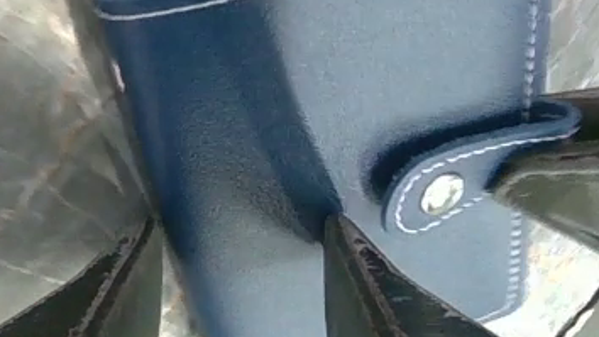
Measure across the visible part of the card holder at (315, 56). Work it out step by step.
Physical span ~ 7.7 cm
Edge pixels: (152, 195), (544, 88)
Apparent span = sqrt((544 - 152)**2 + (195 - 88)**2) = 406 px
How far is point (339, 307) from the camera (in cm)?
11.8
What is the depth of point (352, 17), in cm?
12.2
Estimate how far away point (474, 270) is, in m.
0.164
